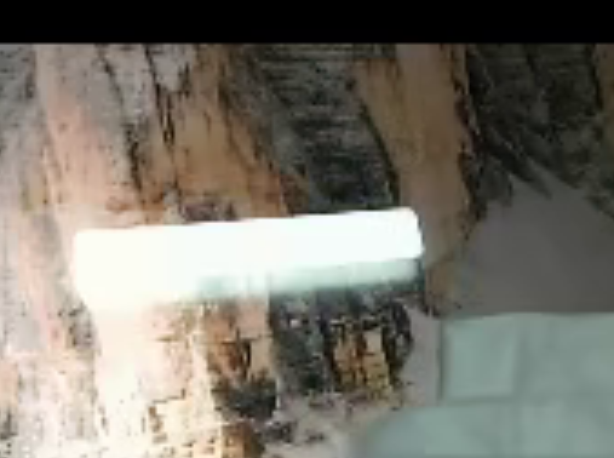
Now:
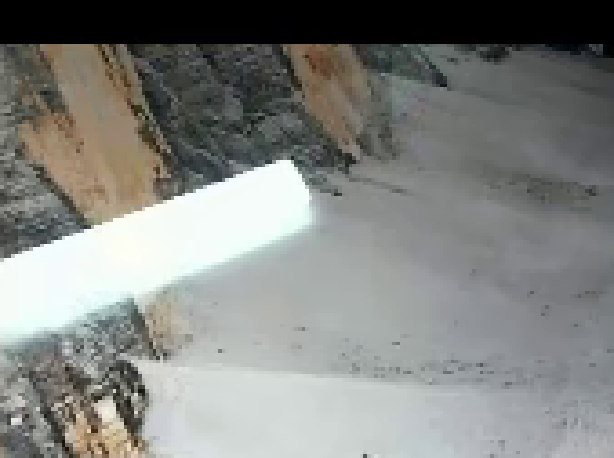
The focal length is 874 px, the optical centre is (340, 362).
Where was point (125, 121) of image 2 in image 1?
[445, 91]
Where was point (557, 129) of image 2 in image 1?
out of view
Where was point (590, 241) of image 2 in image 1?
out of view
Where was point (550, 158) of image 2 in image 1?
out of view
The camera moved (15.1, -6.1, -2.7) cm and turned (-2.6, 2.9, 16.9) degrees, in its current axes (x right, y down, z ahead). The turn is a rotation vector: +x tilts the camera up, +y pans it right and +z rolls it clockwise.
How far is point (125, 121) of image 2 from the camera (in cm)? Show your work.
In image 1: (445, 91)
Lens distortion: small
Corrected for the turn = (445, 91) rotated by (2.6, -2.9, -16.9) degrees = (312, 35)
Disparity in x = 312 - 125 = 187 px
Pixels from centre = 312 - 340 = -28 px
Depth = (focal length · move right - pixels from centre · move ahead) / disparity = (874 · 15.1 - (-28) · (-2.7)) / 187 = (13197.4 - 75.6) / 187 = 13121.8 / 187 = 70.2 cm
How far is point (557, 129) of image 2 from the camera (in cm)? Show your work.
In image 1: out of view, so can't triangulate
Depth by eye ≈ 83.6 cm
